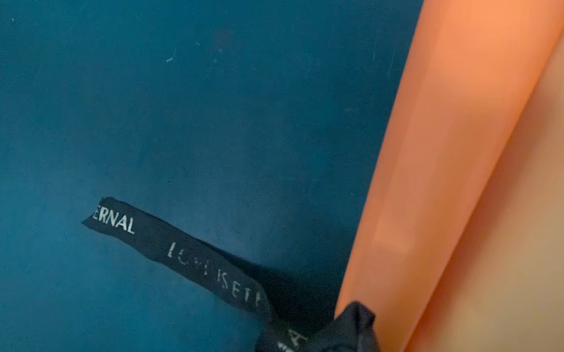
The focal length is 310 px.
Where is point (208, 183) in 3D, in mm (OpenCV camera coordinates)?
(-45, 4, 220)

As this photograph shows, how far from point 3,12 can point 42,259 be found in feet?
0.803

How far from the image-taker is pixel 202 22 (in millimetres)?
233

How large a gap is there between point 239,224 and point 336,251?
0.220 feet

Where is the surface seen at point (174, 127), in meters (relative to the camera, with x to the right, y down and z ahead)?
(-0.073, -0.033, 0.240)

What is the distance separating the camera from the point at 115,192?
268 millimetres

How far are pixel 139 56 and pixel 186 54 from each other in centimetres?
4.9

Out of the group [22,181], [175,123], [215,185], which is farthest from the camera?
[22,181]

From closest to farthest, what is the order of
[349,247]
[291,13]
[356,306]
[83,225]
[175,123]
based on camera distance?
[356,306], [349,247], [291,13], [175,123], [83,225]

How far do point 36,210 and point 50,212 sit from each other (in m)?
0.021

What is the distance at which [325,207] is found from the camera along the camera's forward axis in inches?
6.88

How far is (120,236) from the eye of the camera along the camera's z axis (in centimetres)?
26.2

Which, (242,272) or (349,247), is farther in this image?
(242,272)

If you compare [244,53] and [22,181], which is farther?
[22,181]

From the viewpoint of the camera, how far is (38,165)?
0.327 meters

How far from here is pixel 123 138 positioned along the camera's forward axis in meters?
0.268

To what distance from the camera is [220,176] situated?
0.707 ft

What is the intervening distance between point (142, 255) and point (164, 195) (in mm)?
45

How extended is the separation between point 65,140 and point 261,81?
0.650 ft

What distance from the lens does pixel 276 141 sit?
0.194 metres

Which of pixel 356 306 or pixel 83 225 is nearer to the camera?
pixel 356 306

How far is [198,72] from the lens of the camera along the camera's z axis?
0.232 metres

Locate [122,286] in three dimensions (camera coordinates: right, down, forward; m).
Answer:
(-0.112, 0.076, 0.257)
